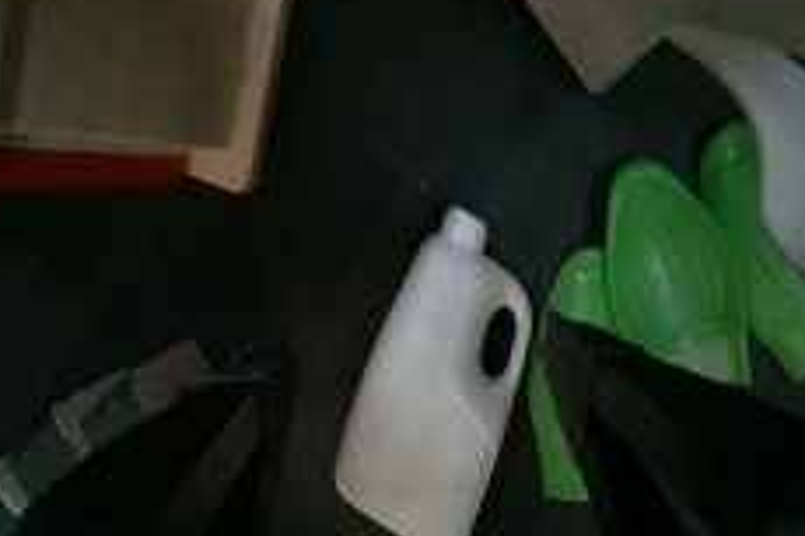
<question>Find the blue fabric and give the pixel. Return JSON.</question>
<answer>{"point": null}</answer>
<question>Estimate the detergent bottle's real width, not how big it looks in the image. (in m) Return JSON.</question>
<answer>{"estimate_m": 0.04}</answer>
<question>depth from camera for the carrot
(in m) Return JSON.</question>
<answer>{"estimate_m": null}</answer>
